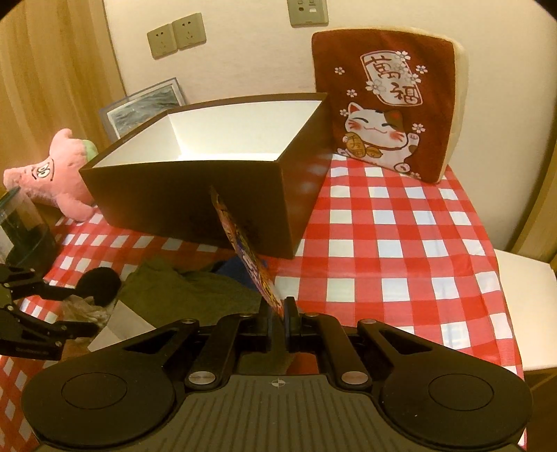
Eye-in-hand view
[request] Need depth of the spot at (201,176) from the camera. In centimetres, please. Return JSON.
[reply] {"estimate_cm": 23.5}
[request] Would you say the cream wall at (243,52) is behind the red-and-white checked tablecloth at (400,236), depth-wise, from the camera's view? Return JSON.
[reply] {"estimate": true}
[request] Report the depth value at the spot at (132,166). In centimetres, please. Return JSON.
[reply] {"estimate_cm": 25.9}
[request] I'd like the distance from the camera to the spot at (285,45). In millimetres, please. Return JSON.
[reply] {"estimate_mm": 472}
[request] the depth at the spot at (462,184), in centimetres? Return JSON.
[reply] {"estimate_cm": 60.2}
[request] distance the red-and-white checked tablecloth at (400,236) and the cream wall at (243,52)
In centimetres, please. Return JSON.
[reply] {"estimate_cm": 54.4}
